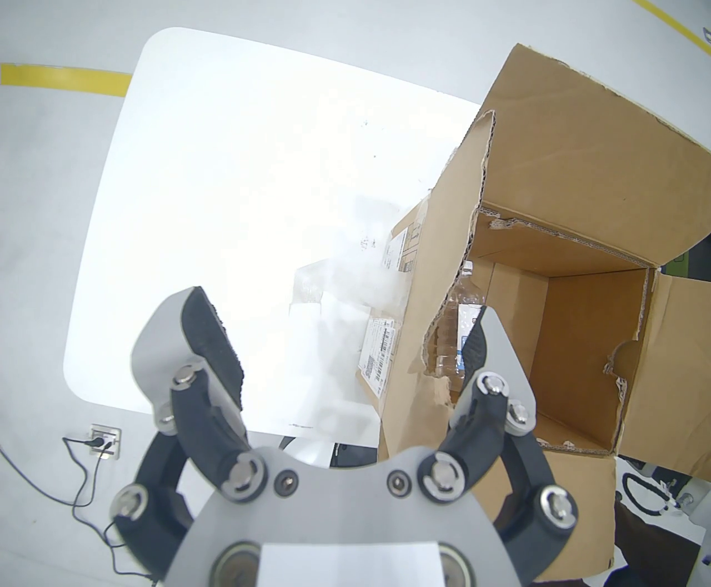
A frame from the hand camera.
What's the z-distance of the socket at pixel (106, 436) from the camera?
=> Roughly 90.6 cm
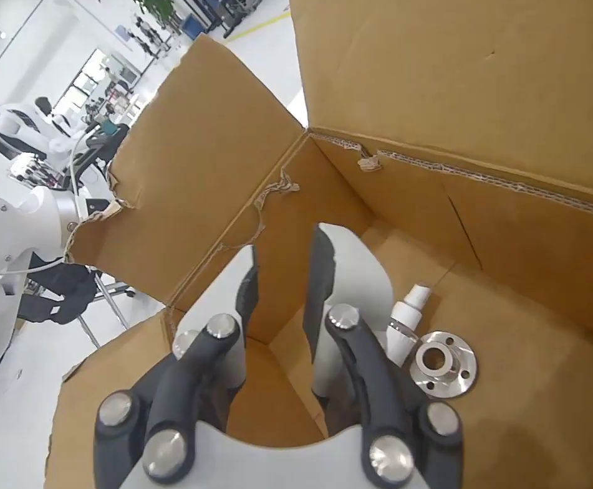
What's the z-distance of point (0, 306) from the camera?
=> Roughly 26.9 cm
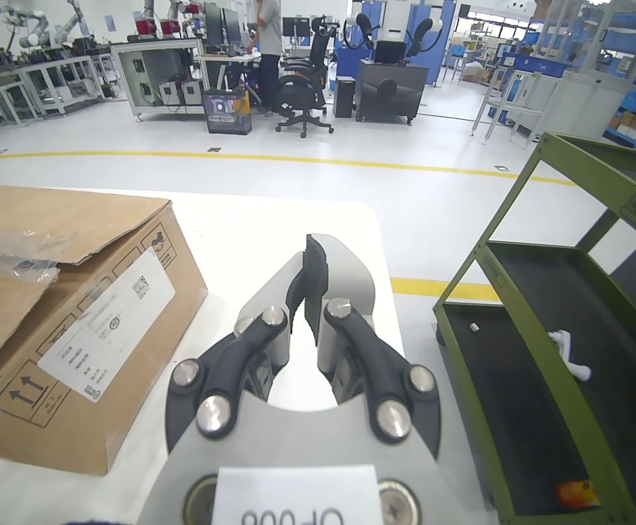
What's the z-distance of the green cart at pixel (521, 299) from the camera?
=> Roughly 55.8 cm
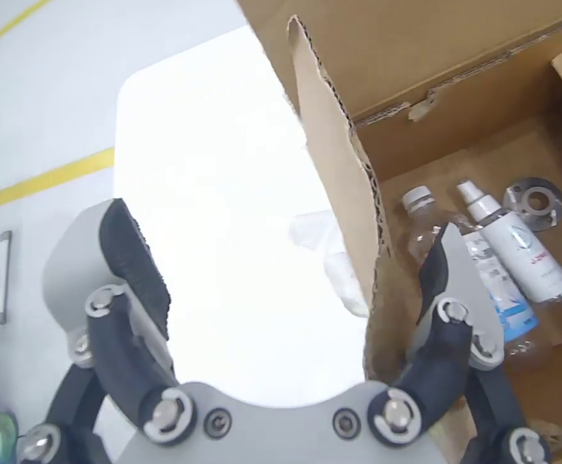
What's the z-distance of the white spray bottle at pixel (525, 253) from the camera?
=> Roughly 26.3 cm
